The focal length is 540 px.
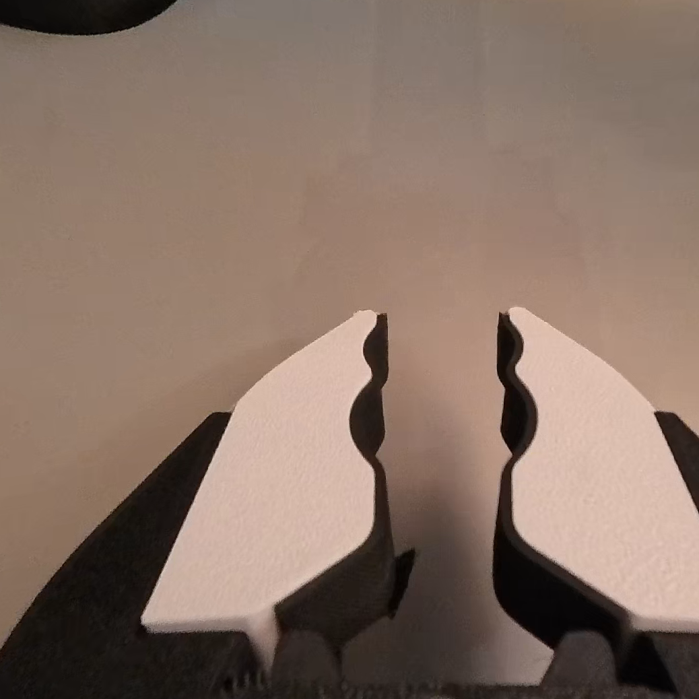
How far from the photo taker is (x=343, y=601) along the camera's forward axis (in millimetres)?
71

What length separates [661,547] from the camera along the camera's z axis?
64 millimetres

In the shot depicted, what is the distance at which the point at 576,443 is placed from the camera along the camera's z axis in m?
0.082

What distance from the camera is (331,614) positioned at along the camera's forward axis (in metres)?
0.071

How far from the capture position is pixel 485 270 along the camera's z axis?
0.198 metres

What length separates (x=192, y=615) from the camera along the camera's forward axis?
0.221 ft

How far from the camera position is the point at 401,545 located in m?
0.158

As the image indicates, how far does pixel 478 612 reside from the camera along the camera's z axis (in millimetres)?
148

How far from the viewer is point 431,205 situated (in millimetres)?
211
